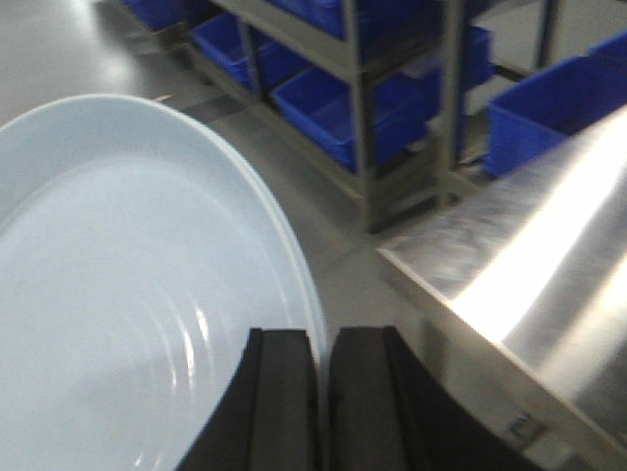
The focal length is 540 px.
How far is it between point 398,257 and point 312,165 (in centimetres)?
157.9

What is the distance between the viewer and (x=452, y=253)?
0.440 m

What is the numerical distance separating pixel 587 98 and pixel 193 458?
1.493 meters

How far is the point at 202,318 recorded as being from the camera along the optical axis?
0.548ft

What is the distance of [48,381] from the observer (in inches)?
7.00

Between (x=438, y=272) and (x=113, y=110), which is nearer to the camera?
(x=113, y=110)

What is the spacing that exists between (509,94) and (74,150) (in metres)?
1.236

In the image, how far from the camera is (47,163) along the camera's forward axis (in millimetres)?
190

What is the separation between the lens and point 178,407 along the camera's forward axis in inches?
6.58

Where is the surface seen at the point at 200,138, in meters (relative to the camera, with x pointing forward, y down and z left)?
(0.158, -0.028, 0.033)

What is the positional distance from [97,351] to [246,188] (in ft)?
0.250

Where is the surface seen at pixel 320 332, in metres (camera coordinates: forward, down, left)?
(0.118, 0.021, -0.001)

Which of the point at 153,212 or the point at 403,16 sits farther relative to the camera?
the point at 403,16

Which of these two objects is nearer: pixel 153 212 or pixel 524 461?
pixel 524 461

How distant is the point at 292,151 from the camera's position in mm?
2073

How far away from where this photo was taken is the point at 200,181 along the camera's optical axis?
167 mm

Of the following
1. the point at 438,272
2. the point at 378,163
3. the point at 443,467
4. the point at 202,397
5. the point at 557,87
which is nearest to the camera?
the point at 443,467

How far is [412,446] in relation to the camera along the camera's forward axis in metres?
0.078

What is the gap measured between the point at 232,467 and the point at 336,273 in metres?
1.516

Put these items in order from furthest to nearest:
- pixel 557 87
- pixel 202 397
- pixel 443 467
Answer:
pixel 557 87 > pixel 202 397 > pixel 443 467

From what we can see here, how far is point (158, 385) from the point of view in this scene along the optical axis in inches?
6.67

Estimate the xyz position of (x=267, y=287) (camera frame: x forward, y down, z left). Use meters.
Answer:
(0.152, 0.015, 0.013)

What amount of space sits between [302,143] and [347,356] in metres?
1.849
